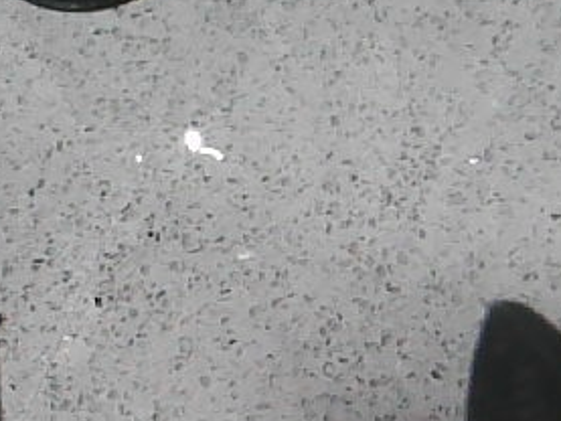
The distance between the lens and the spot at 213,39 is 312 millimetres.
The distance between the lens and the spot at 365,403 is 271 millimetres.
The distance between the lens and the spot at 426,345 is 274 millimetres.
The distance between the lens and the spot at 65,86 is 311 millimetres.
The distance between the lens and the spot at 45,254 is 293 millimetres.
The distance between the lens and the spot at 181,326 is 282 millimetres.
